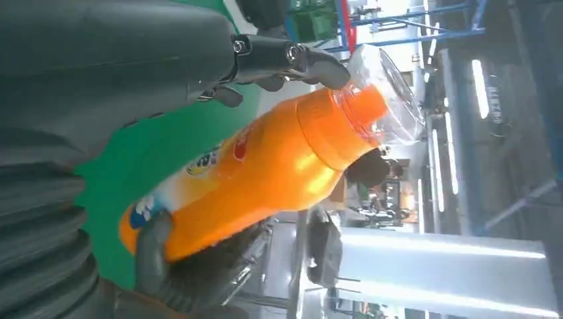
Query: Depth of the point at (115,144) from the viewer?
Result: 42.8 centimetres
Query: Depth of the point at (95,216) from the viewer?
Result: 38.9 centimetres
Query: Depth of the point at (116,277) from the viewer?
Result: 40.9 centimetres
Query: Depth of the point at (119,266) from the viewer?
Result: 41.7 centimetres
